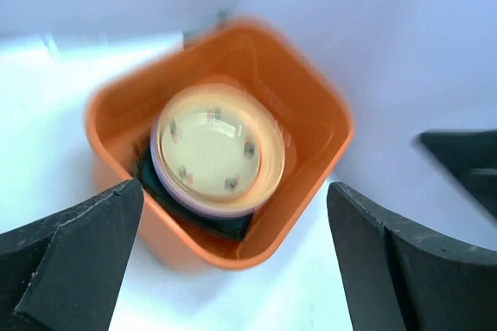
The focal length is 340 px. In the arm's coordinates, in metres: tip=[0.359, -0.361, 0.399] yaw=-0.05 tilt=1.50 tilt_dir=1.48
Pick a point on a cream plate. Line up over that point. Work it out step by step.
Cream plate: pixel (210, 149)
Spot straight below the gripper: (102, 314)
Error right in the image ≈ 0.091 m
Error up in the image ≈ 0.222 m
Image right, in the arm's axes = (cos(yaw), sin(yaw)) = (cos(-0.05), sin(-0.05)) = (0.999, -0.050)
Image up, in the arm's axes = (-sin(yaw), cos(yaw)) = (0.050, 0.999)
Move = error right * image right + error up * image up = 0.091 * (0.999, -0.050) + 0.222 * (0.050, 0.999) = (0.102, 0.217) m
New position = tip + move = (0.359, -0.361) + (0.102, 0.217) = (0.461, -0.144) m
Length of the move = sqrt(0.102^2 + 0.217^2) = 0.240 m
Lined up already (within 0.02 m)? 0.240 >= 0.02, so no
